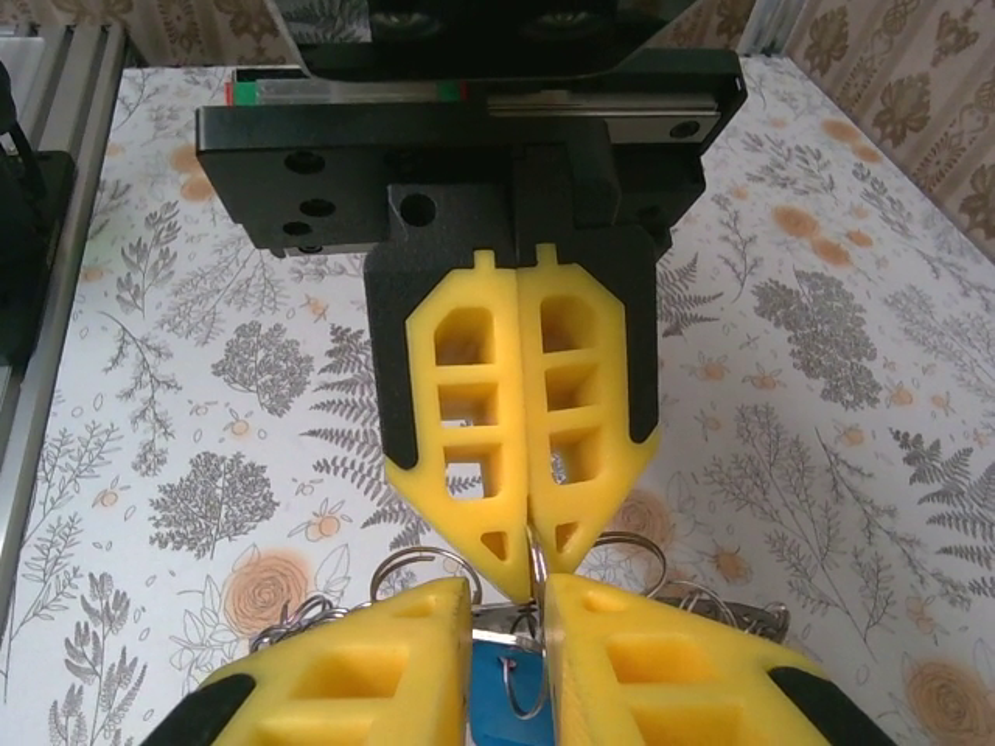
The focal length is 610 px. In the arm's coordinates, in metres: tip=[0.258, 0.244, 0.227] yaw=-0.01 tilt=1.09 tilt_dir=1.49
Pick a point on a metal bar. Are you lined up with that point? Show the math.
Metal bar: at (25, 442)
Spot straight below the gripper: below the image
Gap right in the image ~ -0.232 m
Gap up in the image ~ 0.144 m
Image right, in the arm's axes = (cos(yaw), sin(yaw)) = (cos(-0.01), sin(-0.01)) = (1.000, -0.010)
Image up, in the arm's axes = (-sin(yaw), cos(yaw)) = (0.010, 1.000)
Move = gap right * image right + gap up * image up = -0.232 * (1.000, -0.010) + 0.144 * (0.010, 1.000) = (-0.231, 0.146) m
Goal = tip + move = (0.258, 0.244) + (-0.231, 0.146) = (0.027, 0.390) m
Distance to move = sqrt((-0.231)**2 + 0.146**2) = 0.273 m
Lined up (within 0.02 m)? 0.273 >= 0.02, so no
